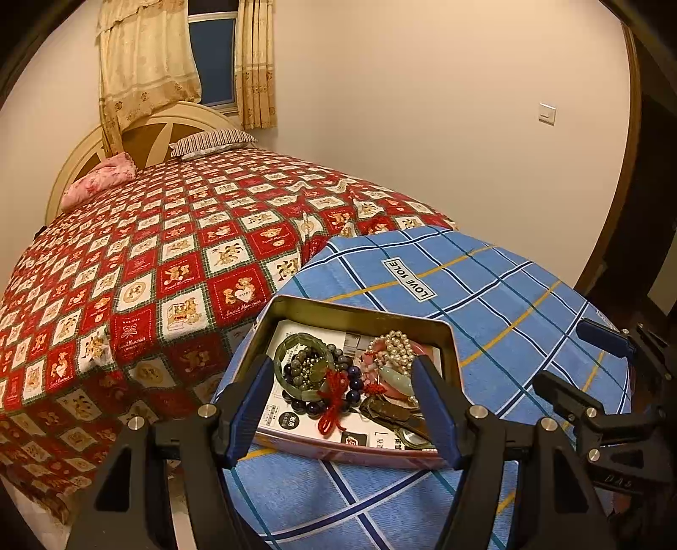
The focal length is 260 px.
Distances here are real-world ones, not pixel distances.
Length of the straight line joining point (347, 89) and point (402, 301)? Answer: About 80.5 inches
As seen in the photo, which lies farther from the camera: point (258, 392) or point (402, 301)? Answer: Point (402, 301)
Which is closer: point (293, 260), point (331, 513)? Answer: Point (331, 513)
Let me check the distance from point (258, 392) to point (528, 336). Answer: About 14.6 inches
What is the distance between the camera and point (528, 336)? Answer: About 11.9 inches
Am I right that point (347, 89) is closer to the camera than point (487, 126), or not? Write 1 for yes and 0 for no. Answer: 0
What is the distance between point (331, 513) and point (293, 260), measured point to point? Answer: About 15.0 inches
